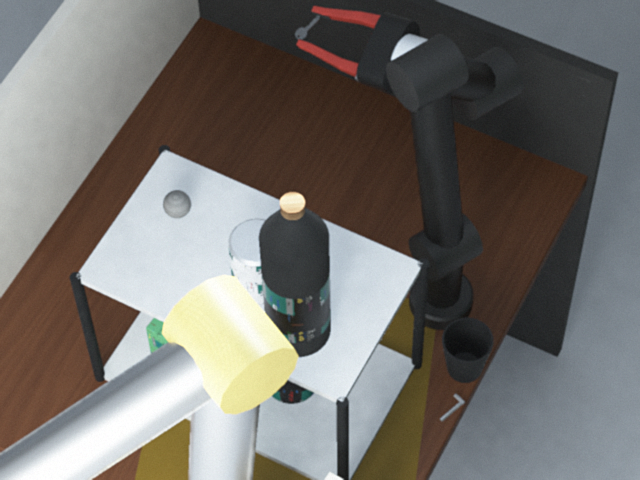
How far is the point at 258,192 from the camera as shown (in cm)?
258.5

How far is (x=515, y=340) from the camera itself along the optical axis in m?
3.479

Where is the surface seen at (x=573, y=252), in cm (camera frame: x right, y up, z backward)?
(43.6, -2.1, -314.6)

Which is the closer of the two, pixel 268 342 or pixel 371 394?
pixel 268 342

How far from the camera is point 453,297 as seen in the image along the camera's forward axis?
276.2cm

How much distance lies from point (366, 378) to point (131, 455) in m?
0.368

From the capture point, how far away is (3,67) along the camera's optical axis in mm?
3841

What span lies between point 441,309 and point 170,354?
86.0 cm

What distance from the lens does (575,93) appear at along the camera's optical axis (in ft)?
9.163

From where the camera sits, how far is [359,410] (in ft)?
8.918

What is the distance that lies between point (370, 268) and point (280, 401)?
0.314 m

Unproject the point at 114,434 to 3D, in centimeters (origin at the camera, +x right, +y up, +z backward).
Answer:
(-22.4, -21.2, -199.9)

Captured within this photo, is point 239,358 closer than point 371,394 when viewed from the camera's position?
Yes

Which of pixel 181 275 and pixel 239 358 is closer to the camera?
pixel 239 358

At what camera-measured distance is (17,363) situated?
2.781m

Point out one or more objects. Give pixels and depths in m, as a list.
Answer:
- cup (466, 348): 2.768 m
- bottle (297, 274): 2.261 m

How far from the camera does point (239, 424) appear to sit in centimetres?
208.4

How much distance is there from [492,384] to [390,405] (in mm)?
742
